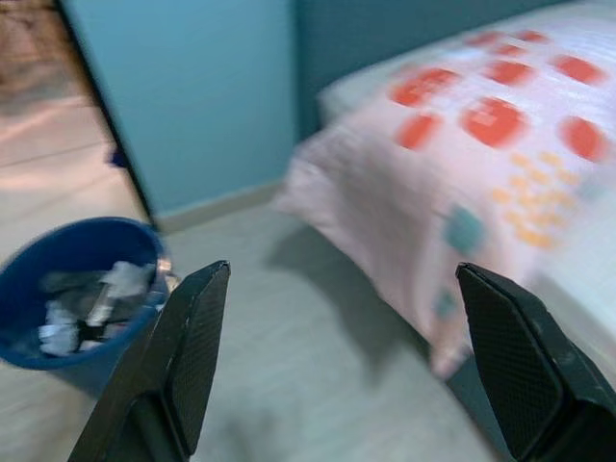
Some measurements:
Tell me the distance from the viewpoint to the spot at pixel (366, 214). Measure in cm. approx. 59.3 cm
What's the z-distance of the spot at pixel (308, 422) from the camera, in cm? approx. 80.3 cm
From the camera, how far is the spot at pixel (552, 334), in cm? approx. 7.7 cm
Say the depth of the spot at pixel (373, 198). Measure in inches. approx. 22.2 in
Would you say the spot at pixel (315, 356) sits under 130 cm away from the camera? yep
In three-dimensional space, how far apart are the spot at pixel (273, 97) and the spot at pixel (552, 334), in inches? approx. 38.9 in
